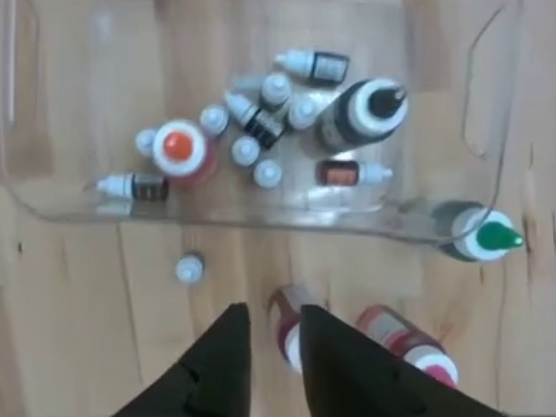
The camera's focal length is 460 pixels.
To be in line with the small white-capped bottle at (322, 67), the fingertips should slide 2.0 in right.
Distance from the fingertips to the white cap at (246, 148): 7.9 in.
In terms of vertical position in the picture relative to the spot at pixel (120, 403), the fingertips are further up.
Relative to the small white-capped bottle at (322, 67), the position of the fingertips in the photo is lower.
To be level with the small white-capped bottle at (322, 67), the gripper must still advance 9.1 in.
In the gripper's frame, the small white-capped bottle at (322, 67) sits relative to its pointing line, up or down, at 2.2 in up.
